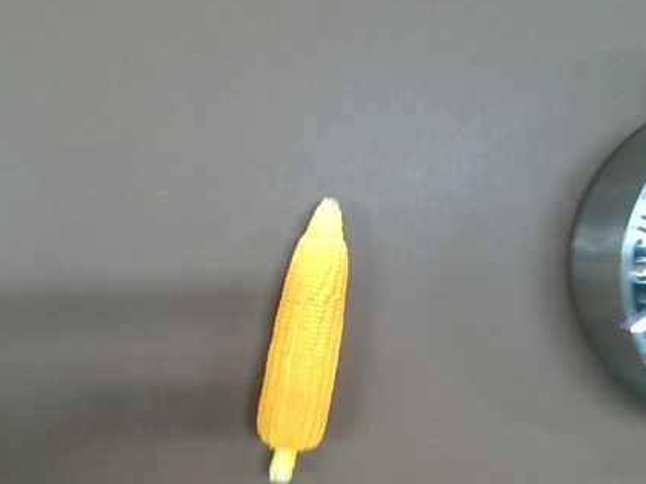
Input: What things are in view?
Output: an ear of corn and part of a round, dark metallic object
Input: What's the range from the camera to the point at [360, 99]? Use inches. Return JSON.
Output: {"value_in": 17}
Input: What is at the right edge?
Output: a round, dark metallic object, partly cut off
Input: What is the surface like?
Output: plain, smooth, grey-brown
